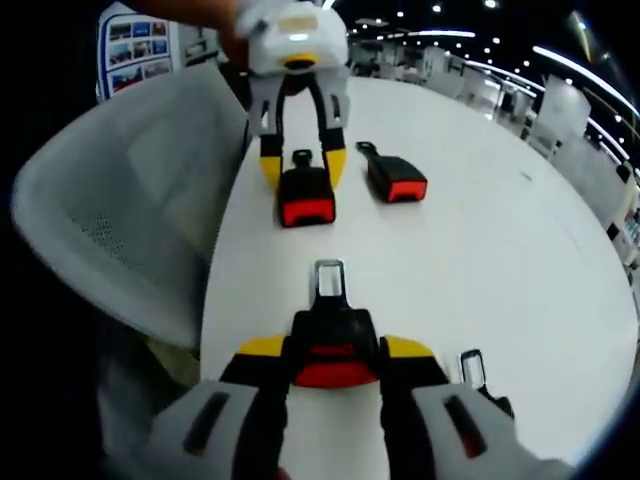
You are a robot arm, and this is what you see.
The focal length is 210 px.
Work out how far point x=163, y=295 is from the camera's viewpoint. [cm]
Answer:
12.1 centimetres from the camera.
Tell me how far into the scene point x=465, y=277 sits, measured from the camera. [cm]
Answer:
15.9 centimetres.
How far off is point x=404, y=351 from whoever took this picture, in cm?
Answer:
It's roughly 8.5 centimetres from the lens.
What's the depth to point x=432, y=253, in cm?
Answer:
About 17.6 centimetres.
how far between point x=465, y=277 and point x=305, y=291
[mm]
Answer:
Roughly 140 millimetres in a straight line.
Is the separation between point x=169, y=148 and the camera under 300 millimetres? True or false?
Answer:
True.
